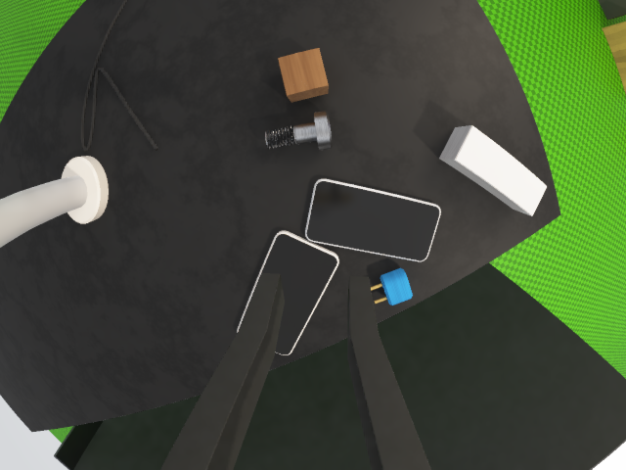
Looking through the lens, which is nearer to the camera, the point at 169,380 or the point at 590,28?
the point at 169,380

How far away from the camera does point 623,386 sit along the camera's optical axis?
20.6cm

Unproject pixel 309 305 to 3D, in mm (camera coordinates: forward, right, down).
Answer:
(334, -5, 82)

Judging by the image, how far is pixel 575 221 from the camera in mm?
991

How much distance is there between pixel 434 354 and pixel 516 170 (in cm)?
46.4

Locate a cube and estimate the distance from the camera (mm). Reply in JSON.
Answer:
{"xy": [303, 74], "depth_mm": 234}

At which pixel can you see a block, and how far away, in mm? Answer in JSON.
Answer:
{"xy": [493, 168], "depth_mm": 244}

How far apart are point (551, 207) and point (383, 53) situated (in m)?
0.294

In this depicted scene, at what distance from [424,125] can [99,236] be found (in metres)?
0.442

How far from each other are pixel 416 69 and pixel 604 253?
174.4 centimetres

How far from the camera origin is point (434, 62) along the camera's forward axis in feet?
0.837

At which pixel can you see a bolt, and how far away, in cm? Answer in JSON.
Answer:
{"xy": [302, 133], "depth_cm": 26.0}

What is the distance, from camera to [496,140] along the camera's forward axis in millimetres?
275

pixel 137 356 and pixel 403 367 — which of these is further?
pixel 403 367

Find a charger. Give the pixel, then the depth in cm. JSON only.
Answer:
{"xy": [394, 287], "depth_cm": 30.6}

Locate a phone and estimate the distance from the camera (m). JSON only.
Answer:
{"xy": [371, 220], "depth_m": 0.302}

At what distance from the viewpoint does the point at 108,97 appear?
0.916 feet

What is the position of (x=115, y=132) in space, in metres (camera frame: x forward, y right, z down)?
(0.292, -0.253, -0.127)

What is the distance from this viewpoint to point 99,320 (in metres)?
0.377

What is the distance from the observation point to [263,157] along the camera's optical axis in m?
0.296

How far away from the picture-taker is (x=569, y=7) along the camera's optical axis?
26.48 inches

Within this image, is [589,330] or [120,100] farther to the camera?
[589,330]
